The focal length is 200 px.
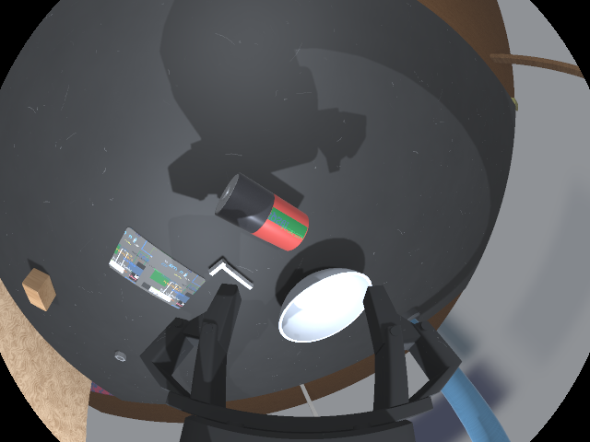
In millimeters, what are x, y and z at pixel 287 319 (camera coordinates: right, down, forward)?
(-9, 107, 202)

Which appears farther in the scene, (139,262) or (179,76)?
(139,262)

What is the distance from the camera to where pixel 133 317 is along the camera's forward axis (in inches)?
6.14

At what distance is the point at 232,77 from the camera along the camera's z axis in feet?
0.36

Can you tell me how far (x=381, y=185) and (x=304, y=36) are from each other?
157mm

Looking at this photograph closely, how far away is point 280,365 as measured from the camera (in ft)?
0.94

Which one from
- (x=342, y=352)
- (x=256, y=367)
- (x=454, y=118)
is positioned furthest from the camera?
(x=342, y=352)

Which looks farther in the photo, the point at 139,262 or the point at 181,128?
the point at 139,262

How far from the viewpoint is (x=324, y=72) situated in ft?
0.41

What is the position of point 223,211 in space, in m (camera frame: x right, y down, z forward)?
(-0.044, -0.006, 0.118)

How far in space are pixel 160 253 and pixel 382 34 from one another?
0.29 metres

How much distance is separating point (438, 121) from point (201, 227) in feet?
0.94

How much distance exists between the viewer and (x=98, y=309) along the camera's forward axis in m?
0.14

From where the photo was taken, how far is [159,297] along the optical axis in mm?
158

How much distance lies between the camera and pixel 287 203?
0.466ft

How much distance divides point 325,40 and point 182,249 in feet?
0.69

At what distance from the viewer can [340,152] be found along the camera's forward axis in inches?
6.35
